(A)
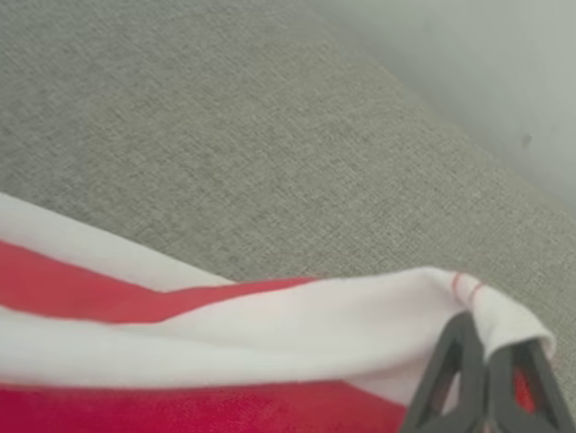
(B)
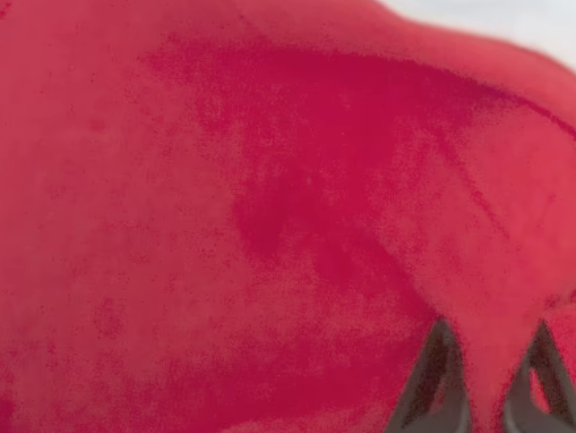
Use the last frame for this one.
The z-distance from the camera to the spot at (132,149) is 18cm.
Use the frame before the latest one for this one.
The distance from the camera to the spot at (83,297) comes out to 19cm.
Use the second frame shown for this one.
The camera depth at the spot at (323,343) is 16cm.
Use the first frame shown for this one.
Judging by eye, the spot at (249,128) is 24cm from the camera.
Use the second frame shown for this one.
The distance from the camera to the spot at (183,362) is 17cm.
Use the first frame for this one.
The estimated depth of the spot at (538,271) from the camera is 22cm.
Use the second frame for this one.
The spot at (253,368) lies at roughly 17cm from the camera.
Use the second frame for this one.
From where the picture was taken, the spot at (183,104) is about 18cm away.
